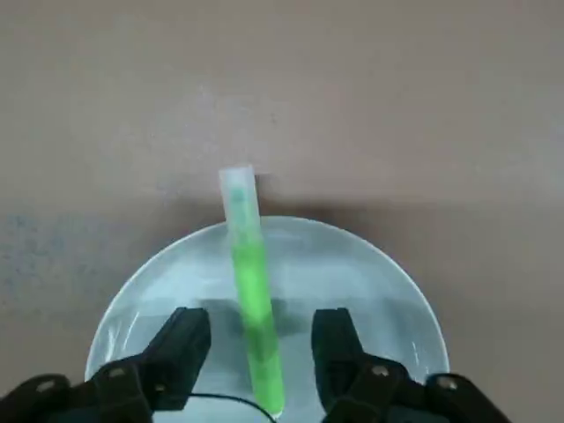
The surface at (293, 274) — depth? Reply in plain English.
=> Approximately 182 mm.
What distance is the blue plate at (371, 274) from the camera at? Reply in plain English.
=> I'd estimate 181 mm.
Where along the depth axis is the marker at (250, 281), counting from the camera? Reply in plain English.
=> It's roughly 162 mm from the lens.
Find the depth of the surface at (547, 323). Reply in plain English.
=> That's 202 mm.
